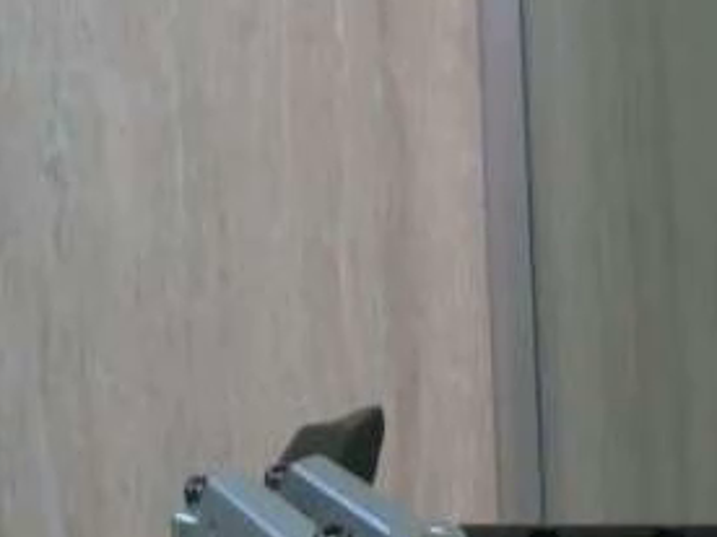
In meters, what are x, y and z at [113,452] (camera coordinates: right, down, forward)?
(-0.186, 0.107, 0.750)

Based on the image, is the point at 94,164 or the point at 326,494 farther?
the point at 94,164

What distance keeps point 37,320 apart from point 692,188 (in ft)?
1.657

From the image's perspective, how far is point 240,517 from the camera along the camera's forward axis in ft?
0.511

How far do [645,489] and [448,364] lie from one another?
23.4 cm

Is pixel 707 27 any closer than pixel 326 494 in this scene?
No

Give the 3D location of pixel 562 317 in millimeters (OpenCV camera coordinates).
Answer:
(179, 33, 731)

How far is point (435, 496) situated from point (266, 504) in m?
0.667

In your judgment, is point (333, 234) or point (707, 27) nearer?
point (707, 27)

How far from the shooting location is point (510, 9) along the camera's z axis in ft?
2.500

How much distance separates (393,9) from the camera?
2.536 feet

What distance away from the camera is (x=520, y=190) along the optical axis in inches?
30.25

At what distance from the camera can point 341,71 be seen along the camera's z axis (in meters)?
0.767

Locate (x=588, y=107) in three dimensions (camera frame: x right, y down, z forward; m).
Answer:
(0.187, -0.098, 0.669)

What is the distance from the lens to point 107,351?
0.744m

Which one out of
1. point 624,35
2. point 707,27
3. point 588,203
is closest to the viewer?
point 707,27

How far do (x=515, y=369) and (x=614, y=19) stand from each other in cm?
27.0

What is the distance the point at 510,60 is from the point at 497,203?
0.100m

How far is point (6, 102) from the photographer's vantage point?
2.355 ft

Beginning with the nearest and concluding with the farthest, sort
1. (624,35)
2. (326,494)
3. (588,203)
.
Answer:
(326,494), (624,35), (588,203)

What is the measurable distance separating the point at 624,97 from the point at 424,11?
23.0 centimetres

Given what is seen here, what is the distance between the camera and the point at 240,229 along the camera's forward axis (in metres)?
0.757

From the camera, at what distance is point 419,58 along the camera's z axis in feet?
2.562
